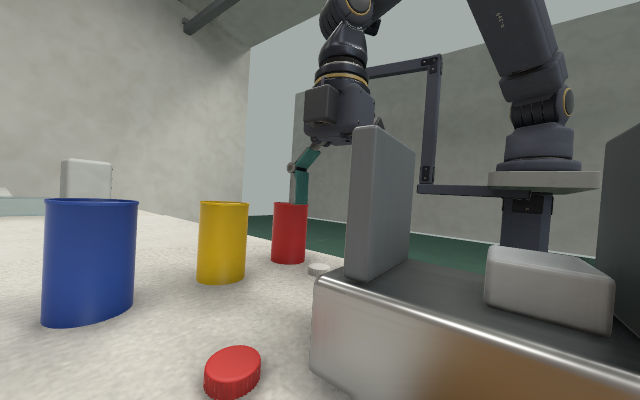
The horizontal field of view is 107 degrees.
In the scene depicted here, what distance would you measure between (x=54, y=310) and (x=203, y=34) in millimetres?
7258

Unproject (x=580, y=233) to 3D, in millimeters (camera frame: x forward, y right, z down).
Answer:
(5172, 5656, 727)

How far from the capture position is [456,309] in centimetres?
13.4

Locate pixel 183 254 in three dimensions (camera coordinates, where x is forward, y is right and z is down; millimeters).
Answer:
(453, -259, 104)

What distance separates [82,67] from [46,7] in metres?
0.847

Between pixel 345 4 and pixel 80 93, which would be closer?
pixel 345 4

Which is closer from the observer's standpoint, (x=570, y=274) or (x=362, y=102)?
(x=570, y=274)

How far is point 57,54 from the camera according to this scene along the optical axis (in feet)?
12.629

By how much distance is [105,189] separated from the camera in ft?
10.547

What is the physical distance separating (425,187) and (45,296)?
70.1 cm

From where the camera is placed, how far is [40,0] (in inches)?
144.69

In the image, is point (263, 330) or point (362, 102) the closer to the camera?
point (263, 330)

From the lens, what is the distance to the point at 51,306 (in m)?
0.204

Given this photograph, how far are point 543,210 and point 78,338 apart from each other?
2.655ft

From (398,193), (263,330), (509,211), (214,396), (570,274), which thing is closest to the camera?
(570,274)

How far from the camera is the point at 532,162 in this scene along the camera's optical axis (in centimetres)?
45.4

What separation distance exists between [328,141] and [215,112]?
667.6 cm

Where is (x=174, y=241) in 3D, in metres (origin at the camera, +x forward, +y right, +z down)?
(0.553, -0.338, 0.096)

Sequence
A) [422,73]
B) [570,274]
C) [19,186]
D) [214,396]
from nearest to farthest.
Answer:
[570,274]
[214,396]
[19,186]
[422,73]

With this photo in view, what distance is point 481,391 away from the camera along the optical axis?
0.373 ft

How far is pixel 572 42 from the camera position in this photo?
5.310 m

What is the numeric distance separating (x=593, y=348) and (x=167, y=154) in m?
6.268

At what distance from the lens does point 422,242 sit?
5405mm
